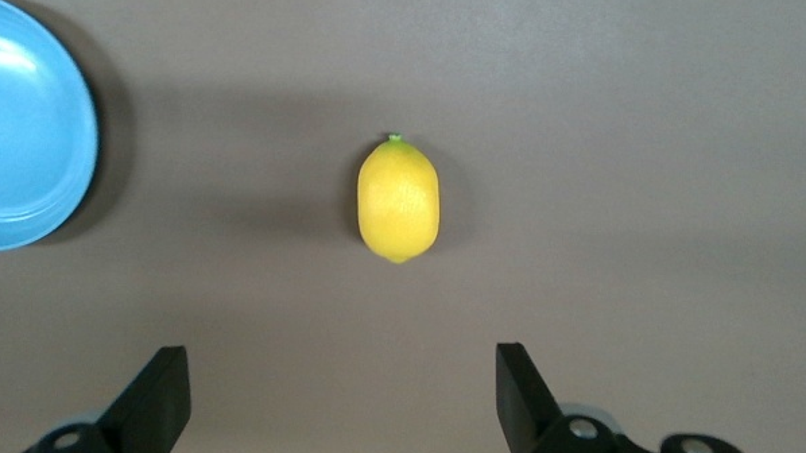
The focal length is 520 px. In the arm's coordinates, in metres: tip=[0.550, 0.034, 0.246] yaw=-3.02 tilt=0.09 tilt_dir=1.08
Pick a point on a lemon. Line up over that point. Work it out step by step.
Lemon: at (396, 185)
Spot straight below the gripper: (373, 194)
Offset right in the picture ≈ 0.016 m
Offset up in the picture ≈ 0.006 m
Picture right, in the arm's axes = (cos(yaw), sin(yaw)) = (cos(-3.02), sin(-3.02)) = (-0.993, -0.121)
Picture up, in the arm's axes = (-sin(yaw), cos(yaw)) = (0.121, -0.993)
Move = offset right * picture right + offset up * picture up = 0.016 * (-0.993, -0.121) + 0.006 * (0.121, -0.993) = (-0.015, -0.008) m
Target = tip + move = (0.550, 0.034) + (-0.015, -0.008) = (0.535, 0.026) m
Length of the move = sqrt((-0.015)^2 + (-0.008)^2) = 0.017 m
Already lined up (within 0.02 m)? 0.017 < 0.02, so yes
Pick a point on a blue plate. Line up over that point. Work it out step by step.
Blue plate: at (19, 115)
Spot straight below the gripper: (373, 194)
Offset right in the picture ≈ -0.279 m
Offset up in the picture ≈ 0.053 m
Picture right, in the arm's axes = (cos(yaw), sin(yaw)) = (cos(-3.02), sin(-3.02)) = (-0.993, -0.121)
Picture up, in the arm's axes = (-sin(yaw), cos(yaw)) = (0.121, -0.993)
Move = offset right * picture right + offset up * picture up = -0.279 * (-0.993, -0.121) + 0.053 * (0.121, -0.993) = (0.283, -0.019) m
Target = tip + move = (0.550, 0.034) + (0.283, -0.019) = (0.833, 0.015) m
Length of the move = sqrt(0.283^2 + (-0.019)^2) = 0.284 m
Already lined up (within 0.02 m)? 0.284 >= 0.02, so no
